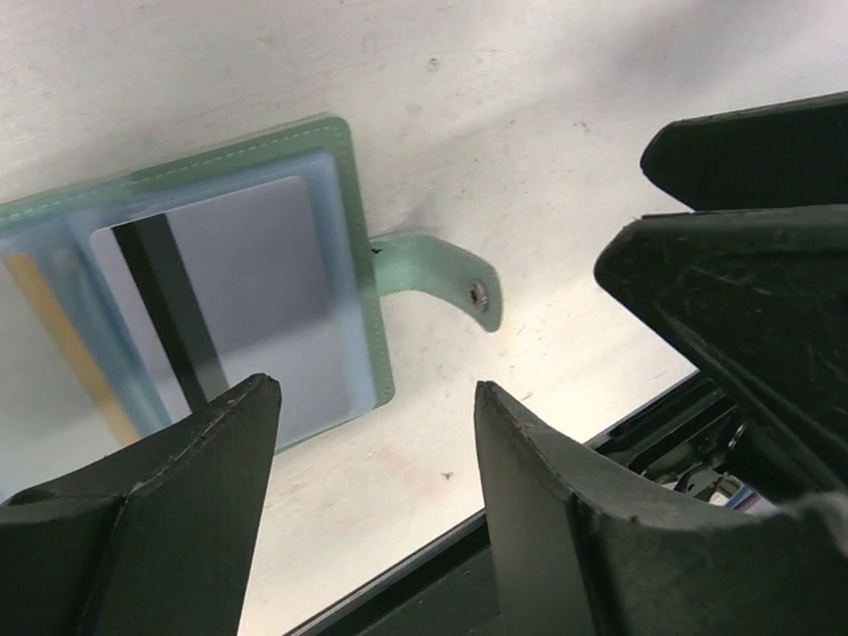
Give the lateral move that would center the gripper on the card holder at (54, 318). Answer in a sentence. The lateral offset of the card holder at (54, 318) from the gripper fingertips is 0.083 metres left.
I need the approach-axis distance from the fingertips to the card holder at (54, 318). Answer in a sentence. The forward offset of the card holder at (54, 318) from the gripper's fingertips along the approach axis is 0.013 metres.
